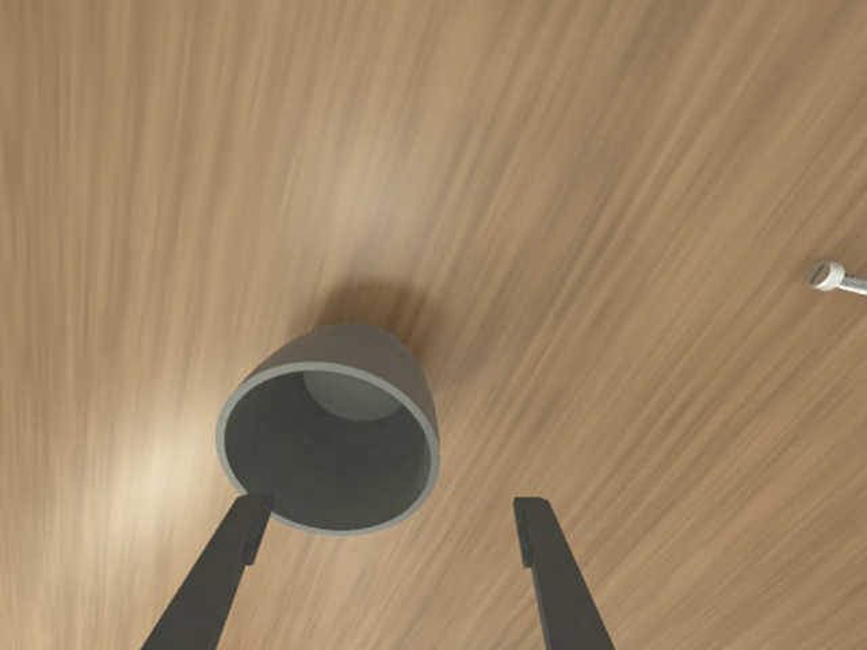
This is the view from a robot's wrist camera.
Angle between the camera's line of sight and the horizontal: 64 degrees
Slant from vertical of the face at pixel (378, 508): 3 degrees
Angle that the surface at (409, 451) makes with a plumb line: 12 degrees
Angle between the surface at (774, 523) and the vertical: 90 degrees
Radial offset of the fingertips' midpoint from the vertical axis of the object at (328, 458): 3 centimetres
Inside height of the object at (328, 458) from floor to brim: 5 centimetres
